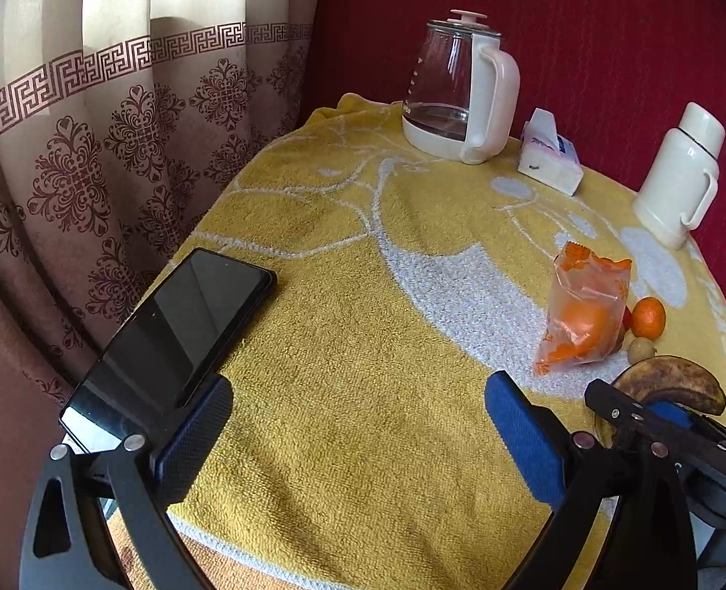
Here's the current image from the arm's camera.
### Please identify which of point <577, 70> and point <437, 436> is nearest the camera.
Between point <577, 70> and point <437, 436>, the lens is nearest to point <437, 436>.

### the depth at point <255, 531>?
The photo places point <255, 531> at a depth of 4 in.

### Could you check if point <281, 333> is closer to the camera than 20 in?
yep

